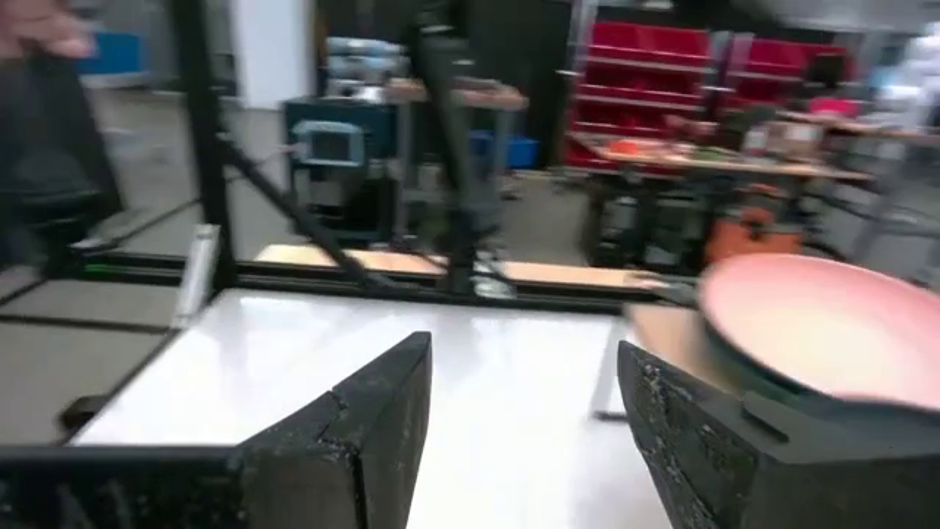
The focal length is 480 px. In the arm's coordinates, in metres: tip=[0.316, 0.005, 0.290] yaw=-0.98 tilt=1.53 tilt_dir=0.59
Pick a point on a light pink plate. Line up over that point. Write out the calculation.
Light pink plate: at (830, 324)
Going straight down, the gripper lands: below the image
Error right in the image ≈ 0.290 m
Error up in the image ≈ 0.246 m
Image right, in the arm's axes = (cos(yaw), sin(yaw)) = (cos(-0.98), sin(-0.98)) = (0.557, -0.830)
Image up, in the arm's axes = (-sin(yaw), cos(yaw)) = (0.830, 0.557)
Move = error right × image right + error up × image up = 0.290 × (0.557, -0.830) + 0.246 × (0.830, 0.557) = (0.366, -0.104) m
Target = tip + move = (0.316, 0.005) + (0.366, -0.104) = (0.682, -0.099) m
Distance to move = √(0.366² + (-0.104)²) = 0.380 m
Lined up before the move (within 0.02 m)? 0.380 ≥ 0.02, so no
